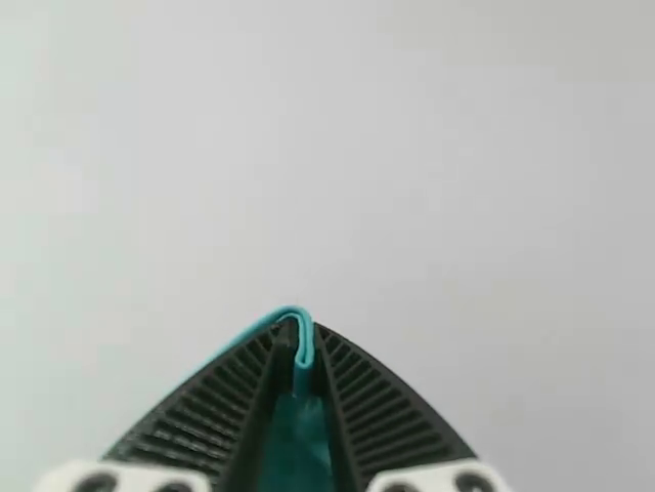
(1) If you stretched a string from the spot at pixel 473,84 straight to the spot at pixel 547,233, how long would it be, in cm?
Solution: Roughly 14.5cm in a straight line.
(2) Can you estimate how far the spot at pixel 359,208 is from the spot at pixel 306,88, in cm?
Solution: Somewhere around 11.9cm.
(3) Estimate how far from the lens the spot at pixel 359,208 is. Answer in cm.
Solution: 39.3cm, roughly.
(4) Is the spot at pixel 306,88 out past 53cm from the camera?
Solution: no
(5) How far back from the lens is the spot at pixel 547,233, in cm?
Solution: Roughly 38.8cm.
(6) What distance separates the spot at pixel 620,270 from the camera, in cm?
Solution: Approximately 38.2cm.
